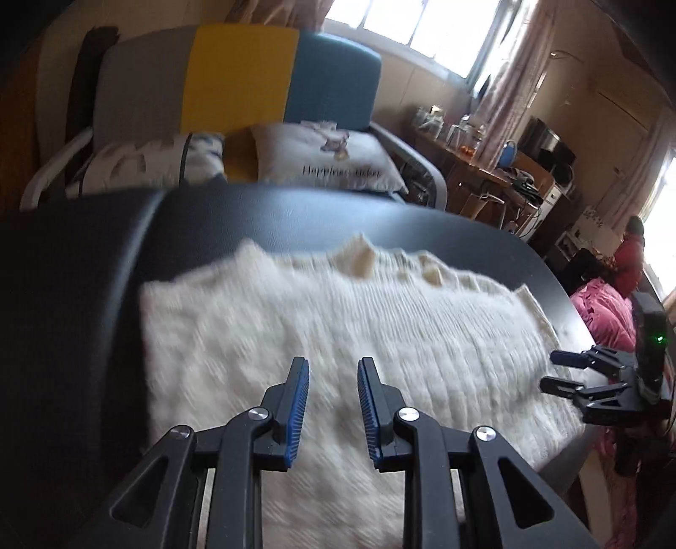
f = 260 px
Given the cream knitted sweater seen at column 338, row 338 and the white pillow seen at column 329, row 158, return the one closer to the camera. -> the cream knitted sweater
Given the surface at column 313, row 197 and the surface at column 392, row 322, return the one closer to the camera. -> the surface at column 392, row 322
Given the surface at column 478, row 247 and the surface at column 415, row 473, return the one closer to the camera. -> the surface at column 415, row 473
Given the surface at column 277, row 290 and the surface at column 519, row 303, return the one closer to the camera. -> the surface at column 277, row 290
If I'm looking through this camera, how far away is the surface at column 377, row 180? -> ~32.5 in
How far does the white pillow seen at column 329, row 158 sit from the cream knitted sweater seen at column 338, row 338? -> ~28.5 in
